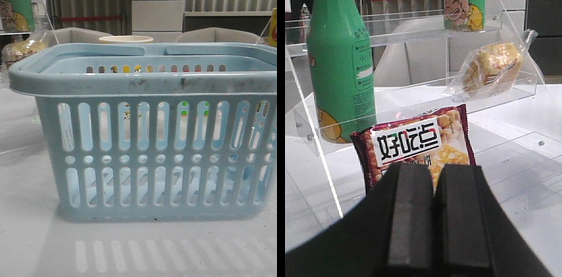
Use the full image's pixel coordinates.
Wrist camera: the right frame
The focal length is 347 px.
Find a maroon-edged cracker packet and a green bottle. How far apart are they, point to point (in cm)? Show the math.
Maroon-edged cracker packet: pixel (417, 146), depth ≈ 37.6 cm
Green bottle: pixel (339, 55), depth ≈ 35.3 cm
Difference across the image ≈ 12.3 cm
Depth difference = 37.6 − 35.3 = 2.3 cm
Distance = √(difference across the image² + depth difference²) = √(12.3² + 2.3²) = 12.5 cm
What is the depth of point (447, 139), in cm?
39.9
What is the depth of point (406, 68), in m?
1.04
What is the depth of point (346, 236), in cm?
7.4
